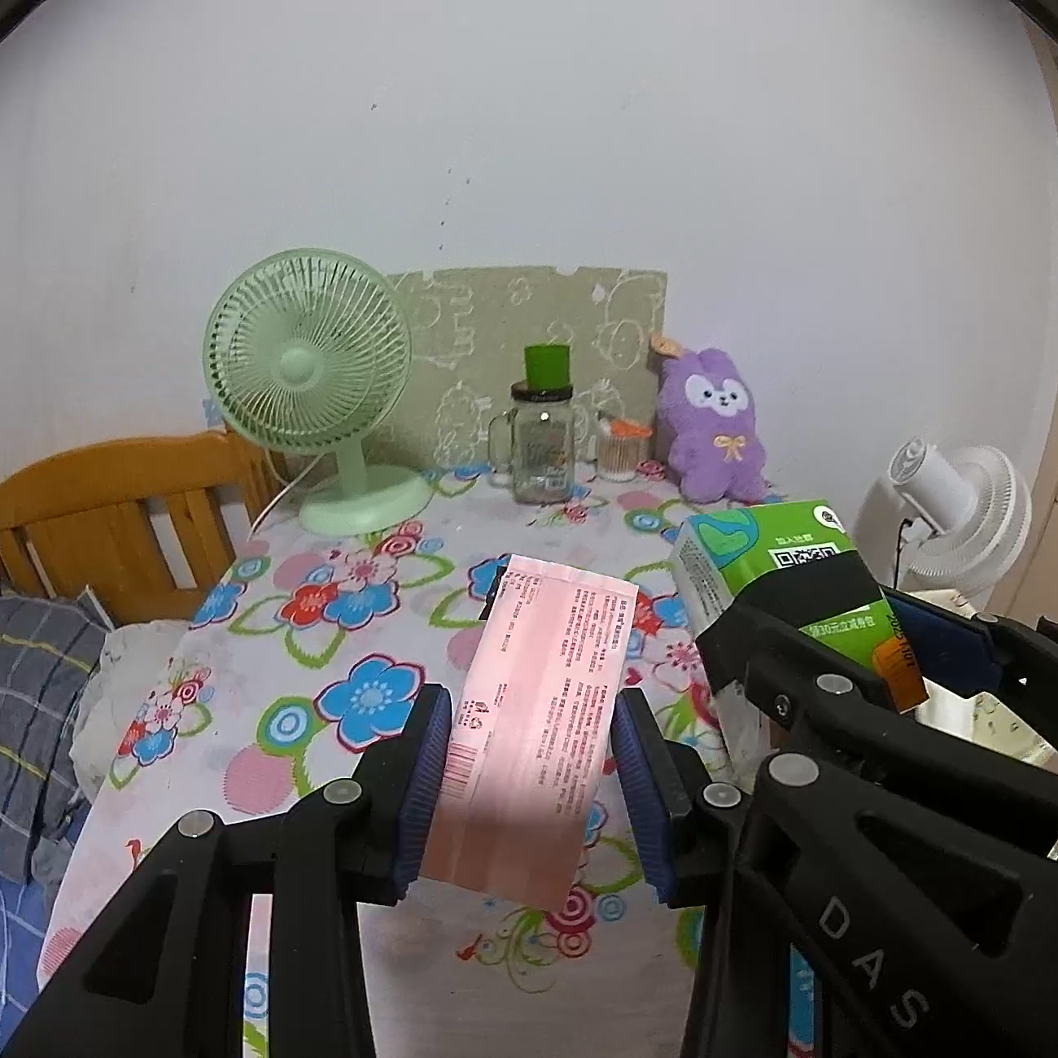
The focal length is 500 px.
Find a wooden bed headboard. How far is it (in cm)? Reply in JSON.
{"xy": [98, 509], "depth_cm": 64.3}
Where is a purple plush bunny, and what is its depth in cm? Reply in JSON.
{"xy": [705, 402], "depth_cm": 58.4}
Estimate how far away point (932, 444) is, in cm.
72.5
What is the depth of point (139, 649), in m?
0.513
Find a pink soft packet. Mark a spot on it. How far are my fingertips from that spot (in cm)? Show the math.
Where the fingertips would meet: at (526, 699), depth ≈ 13.1 cm
Pink soft packet: at (532, 718), depth ≈ 11.6 cm
Ahead = object depth − fingertip depth = 11.6 − 13.1 = -1.5 cm
Right of the fingertips ≈ 0.2 cm
Down from the fingertips ≈ 0.1 cm
Total distance = √(ahead² + right² + down²) = √((-1.5)² + 0.2² + 0.1²) = 1.5 cm
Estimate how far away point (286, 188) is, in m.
0.463
